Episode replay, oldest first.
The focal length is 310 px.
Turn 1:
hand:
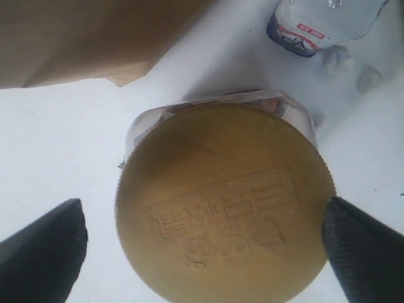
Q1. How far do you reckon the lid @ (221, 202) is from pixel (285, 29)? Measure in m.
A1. 0.144

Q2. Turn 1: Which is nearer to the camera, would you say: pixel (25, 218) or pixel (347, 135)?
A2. pixel (347, 135)

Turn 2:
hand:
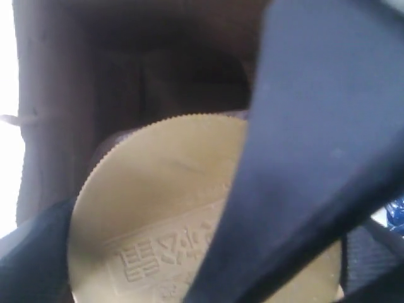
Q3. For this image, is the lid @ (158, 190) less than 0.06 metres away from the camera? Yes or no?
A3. No

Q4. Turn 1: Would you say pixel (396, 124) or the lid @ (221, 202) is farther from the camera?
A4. pixel (396, 124)

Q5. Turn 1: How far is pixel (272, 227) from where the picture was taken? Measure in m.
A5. 0.118

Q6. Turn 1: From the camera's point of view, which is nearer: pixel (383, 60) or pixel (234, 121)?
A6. pixel (234, 121)

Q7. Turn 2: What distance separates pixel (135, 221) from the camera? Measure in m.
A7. 0.095

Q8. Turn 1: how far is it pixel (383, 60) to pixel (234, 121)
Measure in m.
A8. 0.212

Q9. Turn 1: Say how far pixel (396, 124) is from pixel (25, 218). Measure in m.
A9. 0.360

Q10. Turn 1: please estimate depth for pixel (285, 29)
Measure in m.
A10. 0.212

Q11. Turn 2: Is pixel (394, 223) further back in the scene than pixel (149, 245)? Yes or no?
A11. Yes

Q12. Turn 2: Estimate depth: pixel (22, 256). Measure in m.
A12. 0.080

